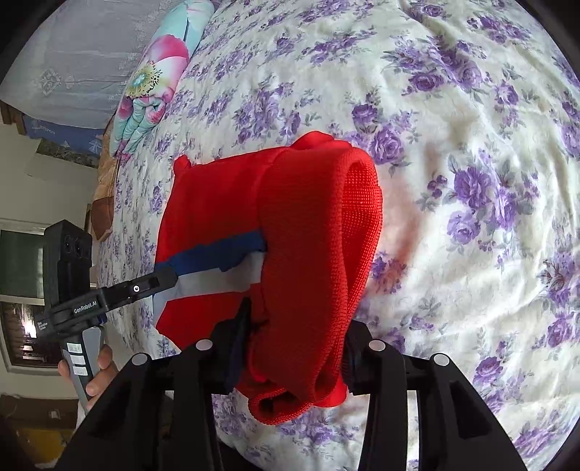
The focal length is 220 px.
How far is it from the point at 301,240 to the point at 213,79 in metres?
0.33

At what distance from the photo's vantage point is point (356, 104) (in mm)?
115

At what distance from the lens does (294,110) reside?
0.480 feet

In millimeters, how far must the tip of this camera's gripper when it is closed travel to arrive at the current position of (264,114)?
158

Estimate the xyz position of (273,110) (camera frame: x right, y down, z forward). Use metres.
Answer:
(-0.015, -0.114, 0.162)

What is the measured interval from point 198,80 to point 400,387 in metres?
0.46

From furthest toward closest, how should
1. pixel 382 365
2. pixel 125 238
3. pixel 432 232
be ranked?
pixel 125 238 > pixel 432 232 > pixel 382 365

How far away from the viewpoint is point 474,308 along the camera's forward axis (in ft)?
0.24

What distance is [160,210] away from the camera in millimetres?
293

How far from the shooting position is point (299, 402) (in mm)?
85

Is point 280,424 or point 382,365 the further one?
point 280,424

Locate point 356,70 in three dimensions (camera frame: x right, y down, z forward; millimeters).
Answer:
(46, -123, 114)

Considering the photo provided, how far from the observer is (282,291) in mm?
87

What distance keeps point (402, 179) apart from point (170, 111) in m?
0.42

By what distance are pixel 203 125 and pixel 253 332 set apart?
0.26 metres

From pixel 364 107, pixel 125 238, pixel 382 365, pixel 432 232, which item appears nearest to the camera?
pixel 382 365

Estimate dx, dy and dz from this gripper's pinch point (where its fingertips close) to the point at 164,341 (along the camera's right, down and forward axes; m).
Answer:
(-0.174, 0.093, 0.120)

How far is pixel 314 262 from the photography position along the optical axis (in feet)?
0.25

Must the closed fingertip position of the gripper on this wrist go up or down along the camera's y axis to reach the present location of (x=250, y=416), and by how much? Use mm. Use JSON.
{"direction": "down", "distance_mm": 105}

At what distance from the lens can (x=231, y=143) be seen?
0.20 metres

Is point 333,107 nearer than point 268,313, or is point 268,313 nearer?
point 268,313

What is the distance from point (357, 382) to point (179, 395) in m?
0.06

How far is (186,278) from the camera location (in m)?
0.14

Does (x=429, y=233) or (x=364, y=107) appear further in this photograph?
(x=364, y=107)

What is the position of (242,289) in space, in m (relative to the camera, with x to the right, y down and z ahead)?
(-0.024, 0.022, 0.108)

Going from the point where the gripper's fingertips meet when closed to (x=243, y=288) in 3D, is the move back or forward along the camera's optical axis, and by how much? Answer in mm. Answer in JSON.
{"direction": "back", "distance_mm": 21}

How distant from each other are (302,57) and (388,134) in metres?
0.12
